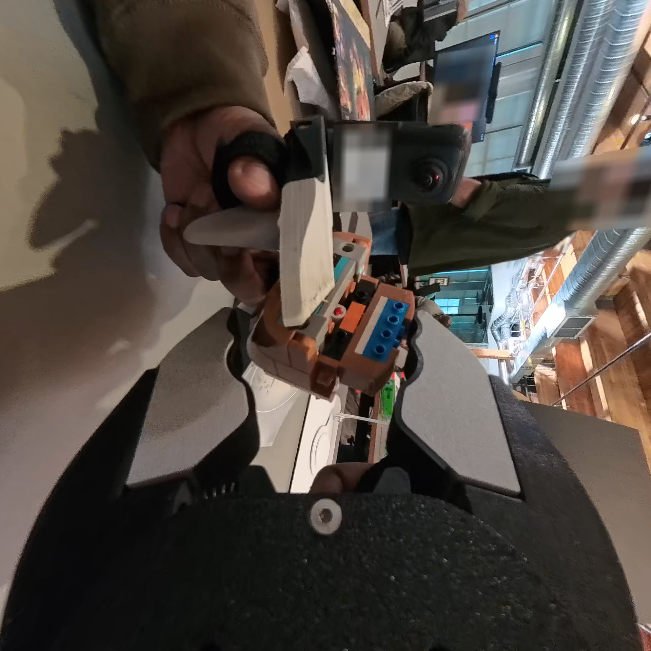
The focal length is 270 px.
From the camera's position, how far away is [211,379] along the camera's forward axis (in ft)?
0.27

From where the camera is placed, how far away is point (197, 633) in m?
0.04

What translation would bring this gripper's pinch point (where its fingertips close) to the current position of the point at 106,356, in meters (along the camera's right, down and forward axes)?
(-0.143, 0.028, 0.034)

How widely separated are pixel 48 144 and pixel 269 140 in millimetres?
139

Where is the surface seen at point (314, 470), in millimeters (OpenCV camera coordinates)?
(-18, 247, 464)

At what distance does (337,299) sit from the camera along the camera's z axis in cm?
11.0

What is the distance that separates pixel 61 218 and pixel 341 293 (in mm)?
172

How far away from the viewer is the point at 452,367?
0.299 ft

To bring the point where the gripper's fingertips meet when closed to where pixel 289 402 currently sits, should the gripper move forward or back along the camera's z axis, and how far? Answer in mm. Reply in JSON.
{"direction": "forward", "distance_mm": 222}

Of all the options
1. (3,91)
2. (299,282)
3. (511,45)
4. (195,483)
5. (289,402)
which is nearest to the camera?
(195,483)

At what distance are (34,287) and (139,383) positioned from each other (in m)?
0.13

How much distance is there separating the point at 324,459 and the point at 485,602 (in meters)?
0.50

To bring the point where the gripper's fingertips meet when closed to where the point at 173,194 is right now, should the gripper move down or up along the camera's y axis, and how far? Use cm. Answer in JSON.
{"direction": "up", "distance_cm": 7.3}

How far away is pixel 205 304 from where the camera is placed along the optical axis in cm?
25.5

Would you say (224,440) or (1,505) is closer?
(224,440)

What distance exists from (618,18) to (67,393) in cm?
546.6

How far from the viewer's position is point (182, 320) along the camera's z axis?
23.1cm

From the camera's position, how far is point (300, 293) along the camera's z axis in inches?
3.24

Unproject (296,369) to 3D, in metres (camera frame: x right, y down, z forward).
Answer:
(-0.011, 0.017, 0.106)

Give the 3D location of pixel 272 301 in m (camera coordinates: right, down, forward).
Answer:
(-0.020, -0.009, 0.102)

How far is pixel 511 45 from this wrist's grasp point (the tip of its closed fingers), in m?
7.80

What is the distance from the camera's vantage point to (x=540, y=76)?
4905 mm

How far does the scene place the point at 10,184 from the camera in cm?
13.8

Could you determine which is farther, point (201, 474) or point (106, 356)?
point (106, 356)

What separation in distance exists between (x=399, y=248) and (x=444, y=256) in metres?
0.20

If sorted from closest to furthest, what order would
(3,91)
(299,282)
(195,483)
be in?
(195,483), (299,282), (3,91)
